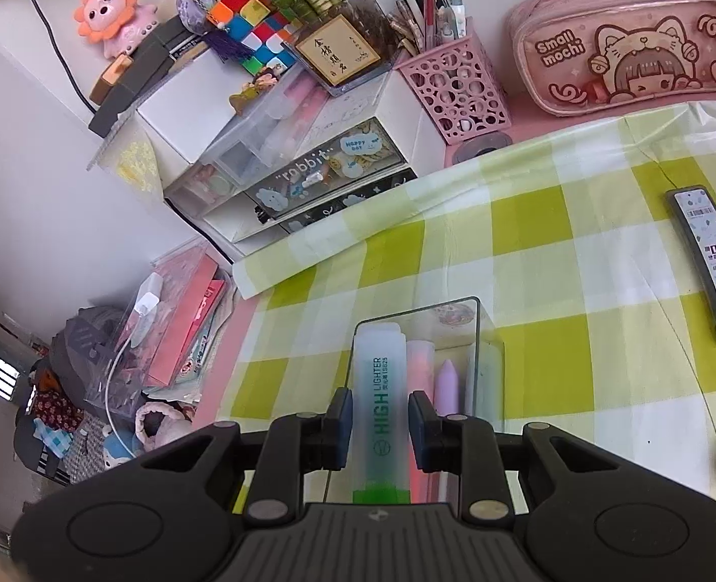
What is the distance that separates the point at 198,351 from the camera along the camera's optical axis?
1.860ft

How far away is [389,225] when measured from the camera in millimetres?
298

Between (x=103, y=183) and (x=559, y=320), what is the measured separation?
0.714 meters

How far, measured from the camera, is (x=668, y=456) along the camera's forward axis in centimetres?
11.0

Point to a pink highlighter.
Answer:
[420,359]

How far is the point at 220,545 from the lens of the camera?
45 millimetres

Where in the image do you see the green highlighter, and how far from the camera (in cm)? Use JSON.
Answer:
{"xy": [379, 404], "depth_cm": 13.4}

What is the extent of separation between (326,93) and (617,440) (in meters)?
0.363

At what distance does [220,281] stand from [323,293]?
0.369 meters

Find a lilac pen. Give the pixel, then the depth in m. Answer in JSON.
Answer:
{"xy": [446, 382], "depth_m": 0.192}

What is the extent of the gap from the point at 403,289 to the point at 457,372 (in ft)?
0.302

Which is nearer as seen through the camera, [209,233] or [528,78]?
[528,78]

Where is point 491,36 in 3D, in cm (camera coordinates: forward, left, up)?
(29.2, -12.7, 25.4)

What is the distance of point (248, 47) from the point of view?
29.6 centimetres

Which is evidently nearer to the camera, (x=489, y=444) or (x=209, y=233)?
(x=489, y=444)

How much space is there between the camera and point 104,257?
2.517 feet

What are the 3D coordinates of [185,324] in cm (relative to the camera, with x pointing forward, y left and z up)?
(57.9, 28.8, -5.2)

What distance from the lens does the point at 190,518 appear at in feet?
0.164

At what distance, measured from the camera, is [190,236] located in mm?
616

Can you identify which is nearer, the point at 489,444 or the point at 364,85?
the point at 489,444
